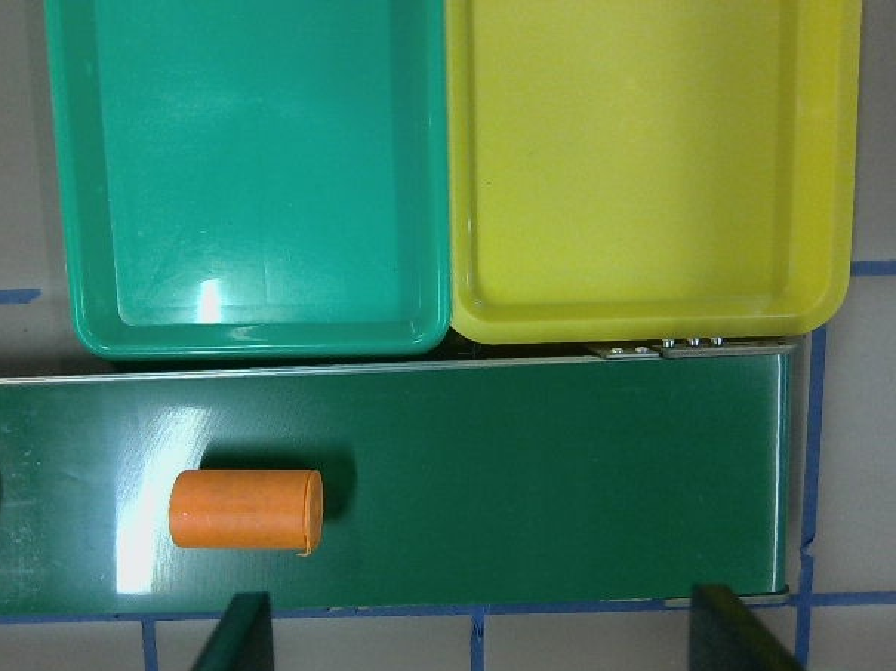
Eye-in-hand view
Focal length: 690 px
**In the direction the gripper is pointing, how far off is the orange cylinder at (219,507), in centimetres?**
The along-axis distance from the fingertips to the orange cylinder at (219,507) works out to 23.6 centimetres.

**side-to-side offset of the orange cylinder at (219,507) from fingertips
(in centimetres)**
To line the gripper up with the orange cylinder at (219,507), it needs to move 13.2 centimetres left.

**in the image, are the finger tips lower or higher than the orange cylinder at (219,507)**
In the image, the finger tips appear lower than the orange cylinder at (219,507).

